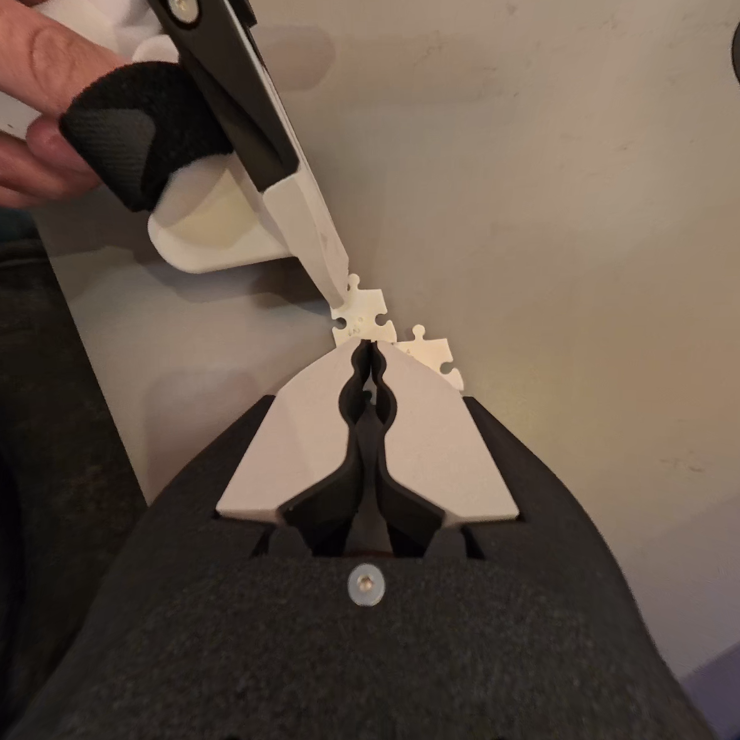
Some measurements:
**How much distance separates the camera from the beige table at (560,200) (millimetres)? Leave out the unit.**
159

**Distance, the beige table at (560,200) to the point at (424,475) (millimetres)? Leave out the unit.**
165

**Tell me how far into the scene the point at (14,605) sits, measured from the camera. [millimetres] Leave out the unit.**
182

**Guess how far the point at (734,139) is from the lens. [millimetres] Leave out the unit.**
163

**Which one is more in the foreground, the point at (424,475) or the point at (714,10)?**
point at (424,475)

**which is nearer, the point at (520,349) or the point at (26,315)**
point at (520,349)

**From the camera, how far is the point at (4,593) (millimetres)? Leave out the unit.**
177

